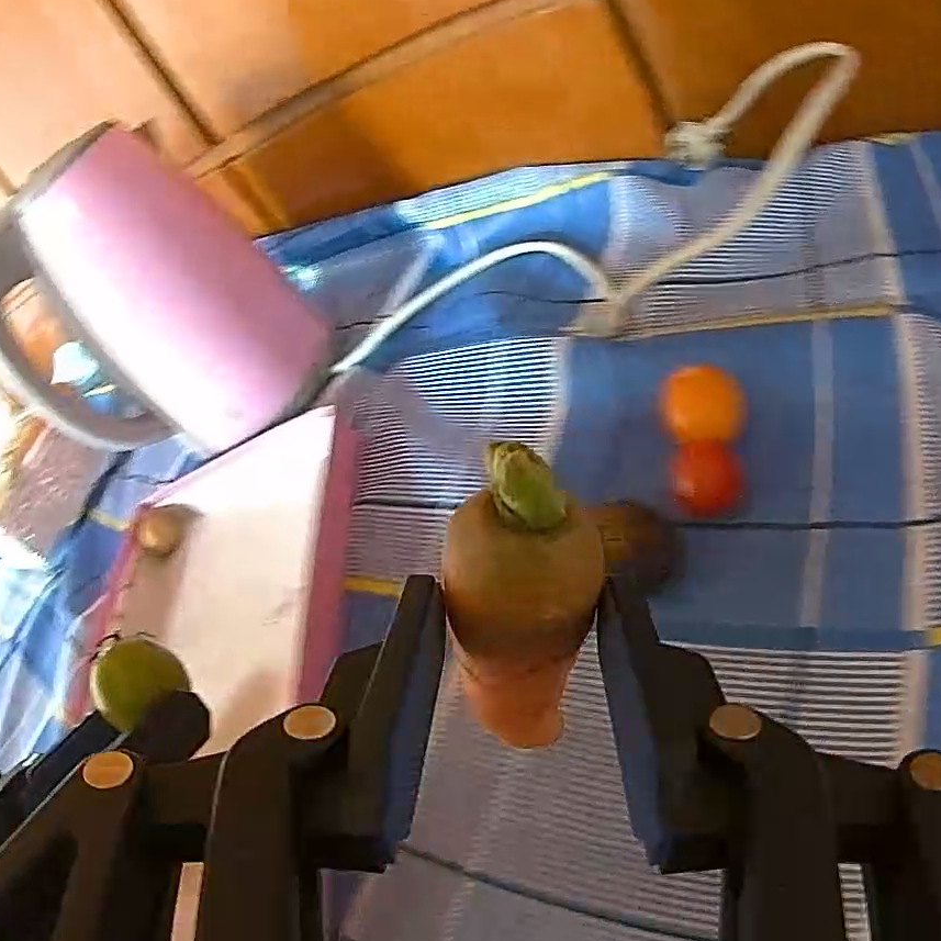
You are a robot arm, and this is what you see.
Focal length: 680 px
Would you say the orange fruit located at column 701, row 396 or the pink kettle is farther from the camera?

The pink kettle.

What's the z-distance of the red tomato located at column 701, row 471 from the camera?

10.0 inches.

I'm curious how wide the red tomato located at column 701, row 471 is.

1.1 inches.

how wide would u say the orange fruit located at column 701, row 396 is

1.4 inches.

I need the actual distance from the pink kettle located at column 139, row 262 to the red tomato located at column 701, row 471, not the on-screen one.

13.3 inches.

